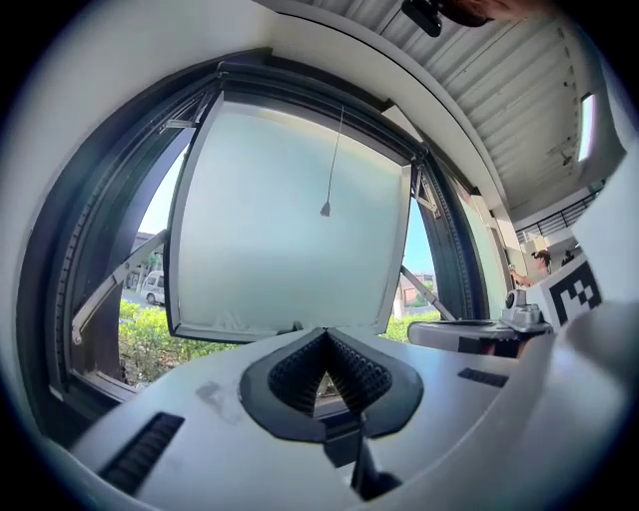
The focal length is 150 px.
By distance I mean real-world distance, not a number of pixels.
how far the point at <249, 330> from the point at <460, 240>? 73.3 cm
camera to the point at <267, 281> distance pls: 43.3 cm
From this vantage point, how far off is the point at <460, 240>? 38.4 cm
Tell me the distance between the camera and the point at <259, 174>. 39.8 cm
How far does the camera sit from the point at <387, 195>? 57.5 cm
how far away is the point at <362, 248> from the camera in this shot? 54.9 cm
